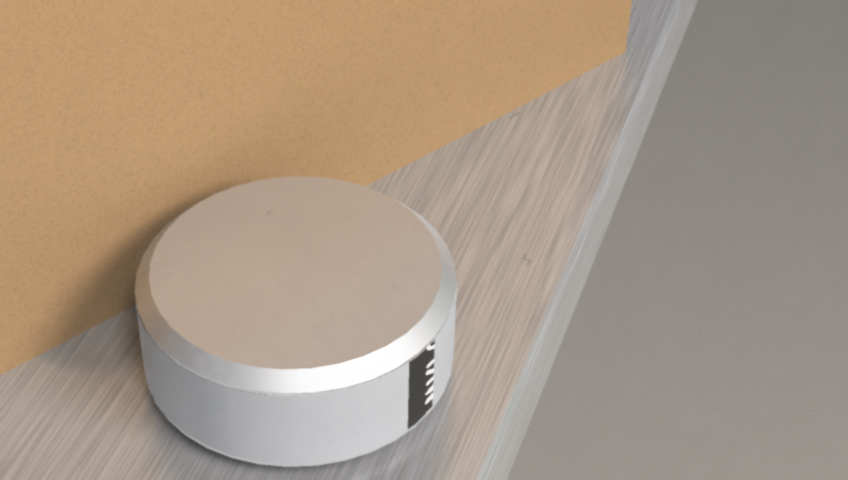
what is distance of the can at pixel (297, 320) to the camera
Report lengths in m. Tell me briefly.

Roughly 0.405 m from the viewpoint.

Estimate depth: the spot at pixel (601, 97). Report lengths in m. Tell me briefly.

About 0.543 m.

How far apart, point to point, are the spot at pixel (337, 394) and the can at pixel (297, 320), in m? Tell me briefly.

About 0.023 m, straight-line.

How far off is the spot at pixel (102, 403) from whoever took this picture, in m? Tell me briefly.

0.429 m, roughly.

What's the z-distance of the spot at pixel (156, 149) from the camera, in m? Answer in a sentence.

It's about 0.433 m away.

Tell me which of the spot at pixel (362, 107) and the spot at pixel (337, 394) sits nearer to the lens. Tell me briefly.

Should be the spot at pixel (337, 394).

Estimate the distance from the camera to the spot at pixel (278, 103). Report lengths in m. Tell me briefly.

Depth: 0.456 m.

